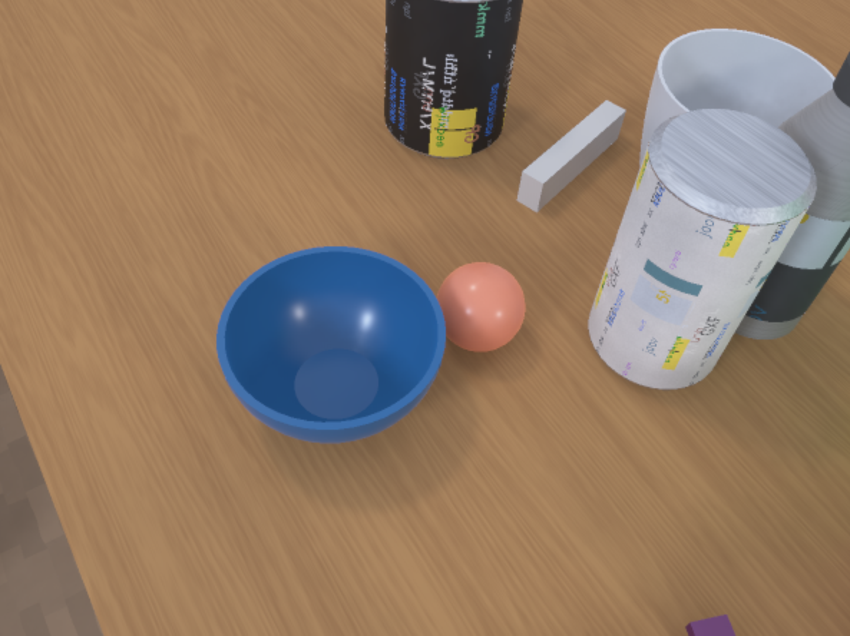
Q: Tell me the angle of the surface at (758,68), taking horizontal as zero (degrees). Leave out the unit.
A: 86
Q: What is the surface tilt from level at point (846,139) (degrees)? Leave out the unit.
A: 65
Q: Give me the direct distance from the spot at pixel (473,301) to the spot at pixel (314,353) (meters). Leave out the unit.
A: 0.081
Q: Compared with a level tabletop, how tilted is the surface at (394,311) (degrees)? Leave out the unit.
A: 58
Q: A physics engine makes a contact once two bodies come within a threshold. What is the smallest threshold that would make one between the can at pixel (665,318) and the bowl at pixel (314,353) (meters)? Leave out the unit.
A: 0.078
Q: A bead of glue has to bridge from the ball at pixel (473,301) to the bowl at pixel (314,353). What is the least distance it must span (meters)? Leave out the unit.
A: 0.008
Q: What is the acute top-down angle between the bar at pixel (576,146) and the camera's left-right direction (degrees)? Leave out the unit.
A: 50
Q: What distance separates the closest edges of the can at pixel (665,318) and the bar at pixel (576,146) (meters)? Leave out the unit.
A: 0.068
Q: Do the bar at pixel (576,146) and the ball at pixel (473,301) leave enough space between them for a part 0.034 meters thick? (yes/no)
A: Yes.
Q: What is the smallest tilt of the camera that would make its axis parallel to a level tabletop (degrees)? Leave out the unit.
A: 53
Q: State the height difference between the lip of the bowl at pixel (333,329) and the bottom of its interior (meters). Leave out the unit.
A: 0.041
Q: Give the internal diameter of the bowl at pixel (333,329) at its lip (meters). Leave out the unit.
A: 0.089
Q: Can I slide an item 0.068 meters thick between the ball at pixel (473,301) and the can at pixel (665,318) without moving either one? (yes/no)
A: No.
